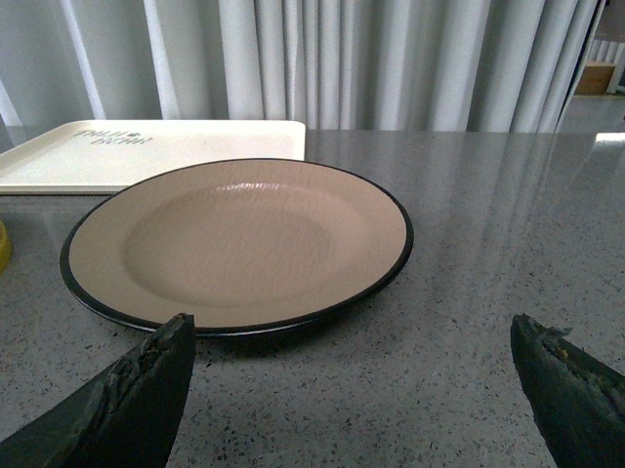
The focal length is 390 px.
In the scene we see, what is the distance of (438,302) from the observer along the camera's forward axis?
0.875 feet

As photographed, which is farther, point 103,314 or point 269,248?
point 269,248

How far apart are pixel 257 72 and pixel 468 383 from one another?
55.6cm

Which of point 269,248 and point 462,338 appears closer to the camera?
point 462,338

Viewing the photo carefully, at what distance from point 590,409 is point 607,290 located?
0.864 ft

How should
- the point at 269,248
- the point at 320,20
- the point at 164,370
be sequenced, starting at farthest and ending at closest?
1. the point at 320,20
2. the point at 269,248
3. the point at 164,370

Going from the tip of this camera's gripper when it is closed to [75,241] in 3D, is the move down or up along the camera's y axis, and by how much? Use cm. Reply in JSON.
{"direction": "up", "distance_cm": 2.1}

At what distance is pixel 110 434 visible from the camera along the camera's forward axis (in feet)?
0.215

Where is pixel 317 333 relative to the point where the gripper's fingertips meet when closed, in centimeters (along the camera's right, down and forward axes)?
(-0.5, 3.6, 13.9)

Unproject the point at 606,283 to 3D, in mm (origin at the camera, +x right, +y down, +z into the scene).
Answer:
(221, 33, 289)

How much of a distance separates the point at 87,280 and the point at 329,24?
0.516m

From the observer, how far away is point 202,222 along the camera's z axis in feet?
1.033

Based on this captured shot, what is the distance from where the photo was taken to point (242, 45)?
1.918 ft

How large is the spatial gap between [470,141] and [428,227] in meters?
0.320

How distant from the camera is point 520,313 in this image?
25.9 cm

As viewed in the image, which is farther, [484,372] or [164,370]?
[484,372]

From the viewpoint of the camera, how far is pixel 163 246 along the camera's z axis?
284 mm

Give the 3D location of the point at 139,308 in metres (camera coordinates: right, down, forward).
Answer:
(-0.087, 0.035, 0.195)

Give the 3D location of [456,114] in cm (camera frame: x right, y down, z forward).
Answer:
(24.0, -20.8, 64.6)

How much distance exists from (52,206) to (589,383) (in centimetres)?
46.0

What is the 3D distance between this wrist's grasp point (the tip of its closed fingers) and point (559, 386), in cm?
4.9

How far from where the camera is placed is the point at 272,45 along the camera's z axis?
58.5 centimetres

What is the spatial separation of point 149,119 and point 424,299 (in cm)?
61.0

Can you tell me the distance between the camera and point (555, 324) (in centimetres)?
25.0

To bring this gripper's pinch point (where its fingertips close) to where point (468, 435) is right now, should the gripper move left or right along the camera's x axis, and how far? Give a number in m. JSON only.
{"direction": "right", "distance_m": 0.066}

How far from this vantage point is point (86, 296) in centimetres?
19.4

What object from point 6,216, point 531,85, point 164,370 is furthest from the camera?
point 531,85
